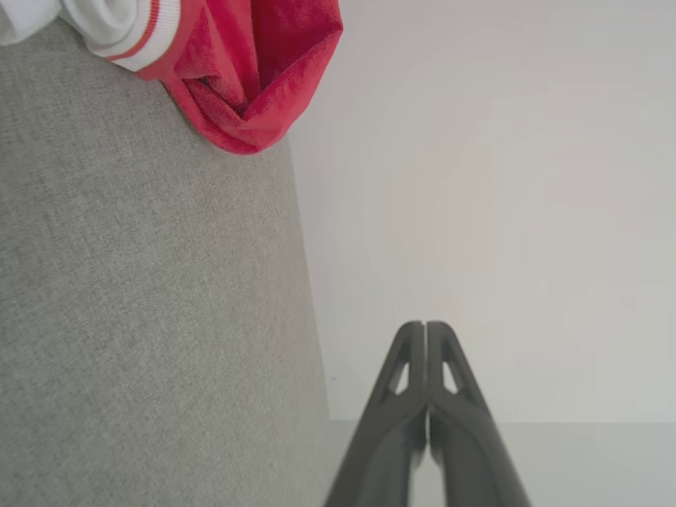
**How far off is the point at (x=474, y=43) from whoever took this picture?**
Roughly 523 millimetres from the viewpoint.

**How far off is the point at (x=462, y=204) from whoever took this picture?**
Roughly 615 millimetres from the viewpoint.

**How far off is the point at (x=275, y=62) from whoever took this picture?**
Roughly 253 millimetres from the viewpoint.

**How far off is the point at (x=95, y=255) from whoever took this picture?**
Roughly 195 millimetres from the viewpoint.

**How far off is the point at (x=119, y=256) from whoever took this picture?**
Roughly 206 millimetres from the viewpoint.

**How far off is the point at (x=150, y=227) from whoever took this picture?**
Roughly 224 millimetres from the viewpoint.

